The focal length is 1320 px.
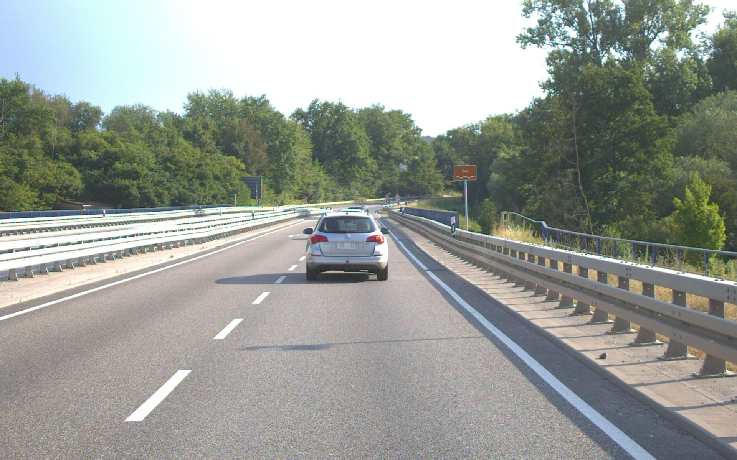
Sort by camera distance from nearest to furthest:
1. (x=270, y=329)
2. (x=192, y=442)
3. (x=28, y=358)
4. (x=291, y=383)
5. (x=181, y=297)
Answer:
(x=192, y=442) → (x=291, y=383) → (x=28, y=358) → (x=270, y=329) → (x=181, y=297)

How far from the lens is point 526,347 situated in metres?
15.5

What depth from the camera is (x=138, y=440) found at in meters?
9.29

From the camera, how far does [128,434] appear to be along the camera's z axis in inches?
377

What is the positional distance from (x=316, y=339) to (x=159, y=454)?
25.5ft

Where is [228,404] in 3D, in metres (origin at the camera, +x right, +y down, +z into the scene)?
(-1.15, 1.49, 10.98)

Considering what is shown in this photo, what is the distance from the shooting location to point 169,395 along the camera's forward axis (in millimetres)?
11550

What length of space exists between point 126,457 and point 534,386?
184 inches

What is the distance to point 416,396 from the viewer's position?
11418 millimetres

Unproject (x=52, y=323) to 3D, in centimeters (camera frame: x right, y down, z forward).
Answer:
(-448, 139, 1879)

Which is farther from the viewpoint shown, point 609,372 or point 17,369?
point 17,369

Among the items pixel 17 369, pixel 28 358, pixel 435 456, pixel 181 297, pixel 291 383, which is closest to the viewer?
pixel 435 456

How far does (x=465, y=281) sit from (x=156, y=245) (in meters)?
14.8

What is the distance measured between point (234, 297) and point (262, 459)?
15.9 metres

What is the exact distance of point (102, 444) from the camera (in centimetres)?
916

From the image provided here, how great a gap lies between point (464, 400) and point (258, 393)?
6.02 feet

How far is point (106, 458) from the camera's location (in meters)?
8.57

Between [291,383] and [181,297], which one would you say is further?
[181,297]

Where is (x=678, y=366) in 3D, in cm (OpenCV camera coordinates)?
(296, 133, 1246)

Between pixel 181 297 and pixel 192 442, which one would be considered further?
pixel 181 297

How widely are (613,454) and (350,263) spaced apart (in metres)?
18.2

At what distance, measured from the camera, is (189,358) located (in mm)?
14408

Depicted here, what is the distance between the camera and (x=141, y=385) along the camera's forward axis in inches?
479
